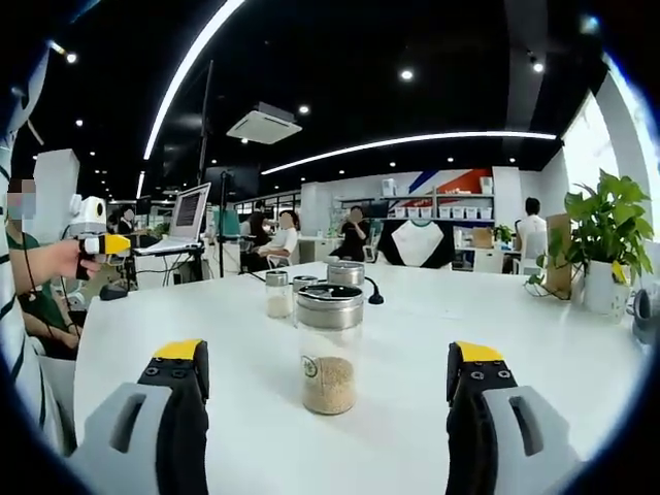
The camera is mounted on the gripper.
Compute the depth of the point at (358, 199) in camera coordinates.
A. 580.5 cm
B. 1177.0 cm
A
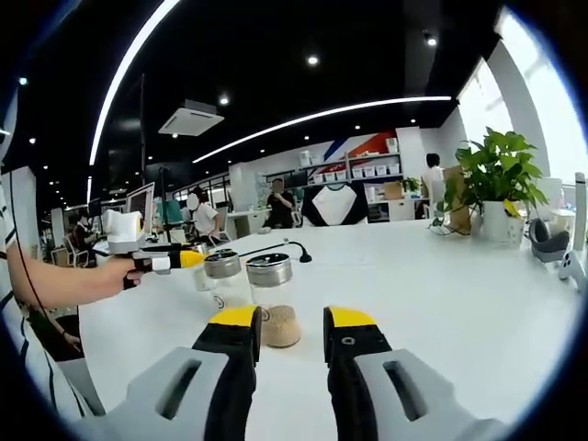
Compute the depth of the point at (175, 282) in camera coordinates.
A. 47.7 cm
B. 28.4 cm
A
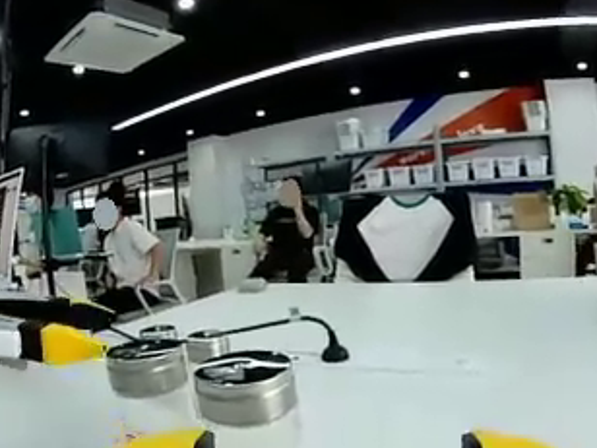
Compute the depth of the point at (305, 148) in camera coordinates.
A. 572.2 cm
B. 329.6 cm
A
